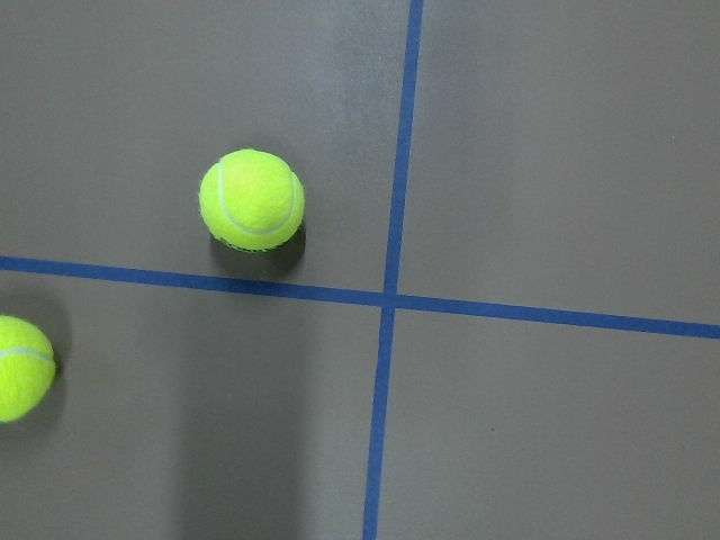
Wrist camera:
how far away is the spot at (677, 230) from the camera in this shot
Answer in inches.

15.3 in

Give the depth of the spot at (28, 457) relative to the camera. Answer in inches.

14.4 in

what is distance of the spot at (683, 512) to the camera
Answer in inches.

14.6 in

I'd like to know the distance between the spot at (28, 457) and the spot at (683, 512). Answer in inches.

18.4 in

